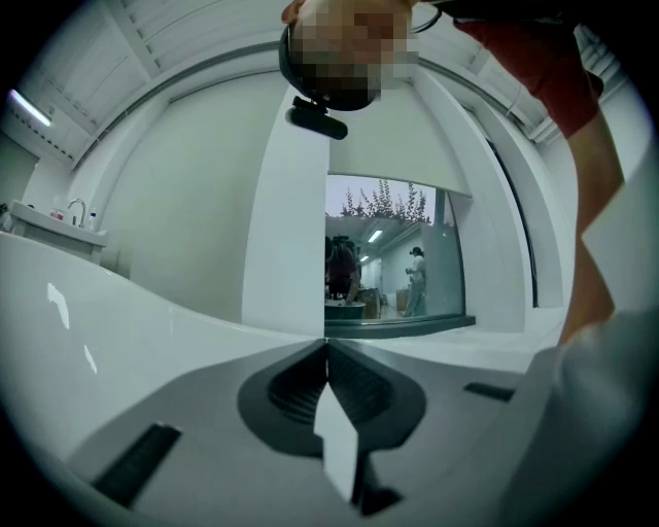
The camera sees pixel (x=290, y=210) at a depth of 396 mm.
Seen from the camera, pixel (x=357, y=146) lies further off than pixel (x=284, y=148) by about 212 mm.
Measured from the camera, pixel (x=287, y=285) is 363 mm away.
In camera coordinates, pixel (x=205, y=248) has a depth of 502 mm.
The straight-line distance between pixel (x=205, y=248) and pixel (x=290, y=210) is 393 mm.
